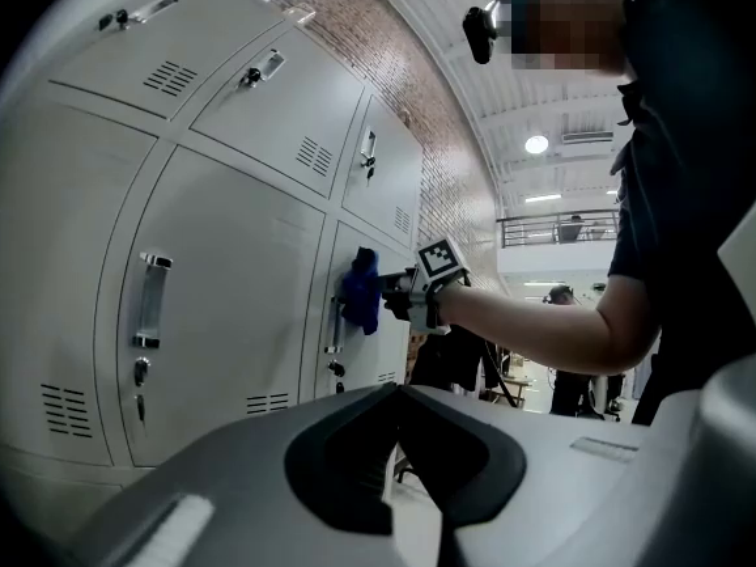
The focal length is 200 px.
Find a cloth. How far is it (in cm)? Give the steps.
Location: (360, 284)
Opposite edges: (360, 248), (360, 326)
Size in the image = 326 - 248 = 78 px
True size ≈ 15.2 cm
Distance from the camera = focal length · true size / size in the image = 200 · 15.2 / 78 = 39.0 cm
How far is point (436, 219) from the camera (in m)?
1.855
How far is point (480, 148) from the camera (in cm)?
366.3
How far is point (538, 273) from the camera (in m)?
3.853
